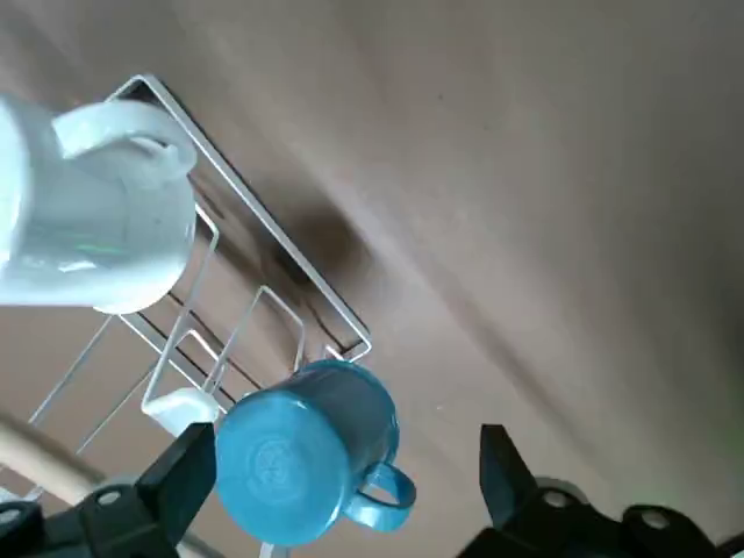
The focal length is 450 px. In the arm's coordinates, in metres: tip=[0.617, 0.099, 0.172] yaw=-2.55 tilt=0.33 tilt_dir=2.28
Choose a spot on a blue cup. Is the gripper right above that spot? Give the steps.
Blue cup: at (308, 448)
Going straight down, the gripper lands at: (355, 249)
Offset right in the picture ≈ -0.018 m
Offset up in the picture ≈ -0.027 m
Picture right, in the arm's axes = (cos(yaw), sin(yaw)) = (cos(-2.55), sin(-2.55)) = (-0.830, -0.558)
Picture up, in the arm's axes = (-sin(yaw), cos(yaw)) = (0.558, -0.830)
Move = offset right · picture right + offset up · picture up = -0.018 · (-0.830, -0.558) + (-0.027) · (0.558, -0.830) = (0.000, 0.032) m
Goal = tip + move = (0.617, 0.099) + (0.000, 0.032) = (0.617, 0.131) m
Distance to move = √(0.000² + 0.032²) = 0.032 m
Lined up (within 0.02 m)? 0.032 ≥ 0.02, so no
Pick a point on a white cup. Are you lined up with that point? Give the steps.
White cup: at (93, 204)
Going straight down, the gripper lands at: (355, 249)
Offset right in the picture ≈ -0.079 m
Offset up in the picture ≈ 0.076 m
Picture right, in the arm's axes = (cos(yaw), sin(yaw)) = (cos(-2.55), sin(-2.55)) = (-0.830, -0.558)
Picture up, in the arm's axes = (-sin(yaw), cos(yaw)) = (0.558, -0.830)
Move = offset right · picture right + offset up · picture up = -0.079 · (-0.830, -0.558) + 0.076 · (0.558, -0.830) = (0.108, -0.019) m
Goal = tip + move = (0.617, 0.099) + (0.108, -0.019) = (0.725, 0.080) m
Distance to move = √(0.108² + (-0.019)²) = 0.110 m
Lined up (within 0.02 m)? 0.110 ≥ 0.02, so no
